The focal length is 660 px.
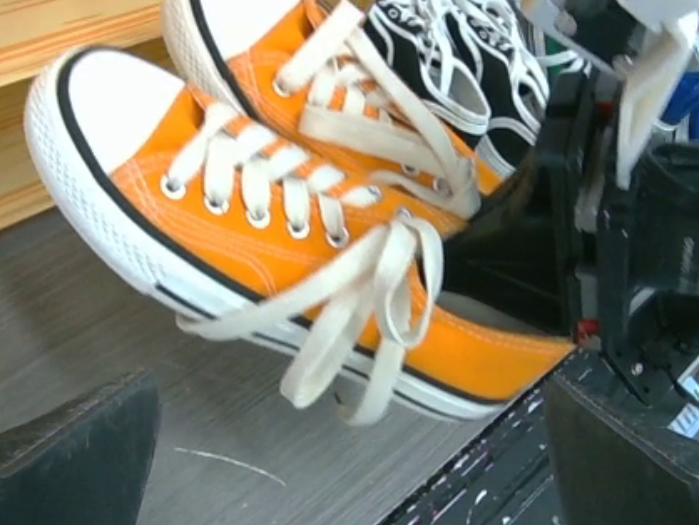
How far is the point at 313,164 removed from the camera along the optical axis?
0.893ft

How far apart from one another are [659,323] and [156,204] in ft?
1.655

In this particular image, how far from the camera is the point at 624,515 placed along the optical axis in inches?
4.07

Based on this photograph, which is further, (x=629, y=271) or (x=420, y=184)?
(x=420, y=184)

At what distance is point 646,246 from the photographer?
0.230 m

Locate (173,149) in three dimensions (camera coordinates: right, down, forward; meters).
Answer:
(-0.068, -0.043, 0.256)

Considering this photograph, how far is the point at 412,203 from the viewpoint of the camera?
0.934 ft

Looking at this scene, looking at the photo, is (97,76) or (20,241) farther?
(20,241)

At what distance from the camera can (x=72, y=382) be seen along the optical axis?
16.73 inches

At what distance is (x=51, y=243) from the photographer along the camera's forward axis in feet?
1.493

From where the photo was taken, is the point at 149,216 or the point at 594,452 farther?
the point at 149,216

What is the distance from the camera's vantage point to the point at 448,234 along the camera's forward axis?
28.8 centimetres

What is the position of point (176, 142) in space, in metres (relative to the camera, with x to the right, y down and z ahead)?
(-0.067, -0.046, 0.258)

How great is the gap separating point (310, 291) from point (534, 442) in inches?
13.54

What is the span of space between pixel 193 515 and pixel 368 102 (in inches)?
11.22

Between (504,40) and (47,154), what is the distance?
0.462m

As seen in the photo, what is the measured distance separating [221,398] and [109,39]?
237 mm

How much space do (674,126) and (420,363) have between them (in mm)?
463

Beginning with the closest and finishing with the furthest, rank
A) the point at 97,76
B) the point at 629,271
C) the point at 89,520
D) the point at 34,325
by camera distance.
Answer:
the point at 89,520 → the point at 629,271 → the point at 97,76 → the point at 34,325

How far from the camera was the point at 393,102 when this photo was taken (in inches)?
11.84

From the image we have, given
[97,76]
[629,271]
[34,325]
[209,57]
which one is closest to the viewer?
[629,271]

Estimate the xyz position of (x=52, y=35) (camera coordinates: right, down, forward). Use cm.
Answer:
(-15.3, -11.6, 34.6)

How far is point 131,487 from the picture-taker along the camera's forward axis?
0.127 m
